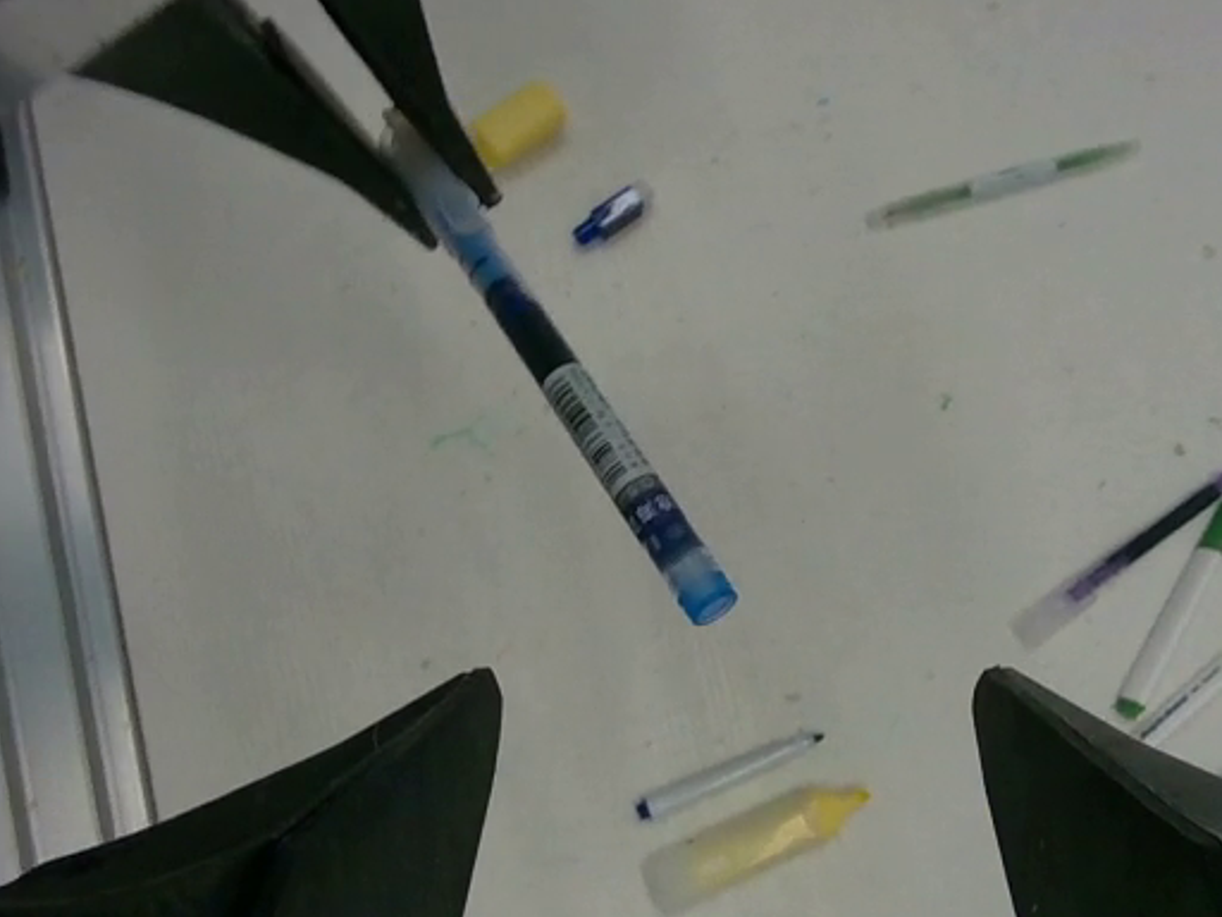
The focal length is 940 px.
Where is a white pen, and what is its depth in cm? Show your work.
Location: (733, 772)
Edge pixels: (637, 813), (818, 733)
Apparent span = √((818 − 637)² + (813 − 733)²) = 198 px
Real span ≈ 8.7 cm
Depth = focal length × real span / apparent span = 940 × 8.7 / 198 = 41.3 cm
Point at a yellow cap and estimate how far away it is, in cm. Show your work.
Location: (526, 118)
Edge pixels: (503, 98), (533, 150)
Apparent span = √((533 − 503)² + (150 − 98)²) = 60 px
Real span ≈ 2.5 cm
Depth = focal length × real span / apparent span = 940 × 2.5 / 60 = 39.2 cm
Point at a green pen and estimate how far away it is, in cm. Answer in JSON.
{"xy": [1037, 175], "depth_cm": 47.3}
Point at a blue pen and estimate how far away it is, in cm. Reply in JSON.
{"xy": [452, 211], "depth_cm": 20.1}
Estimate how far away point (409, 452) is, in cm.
40.9
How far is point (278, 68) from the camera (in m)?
0.168
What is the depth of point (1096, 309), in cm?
47.2
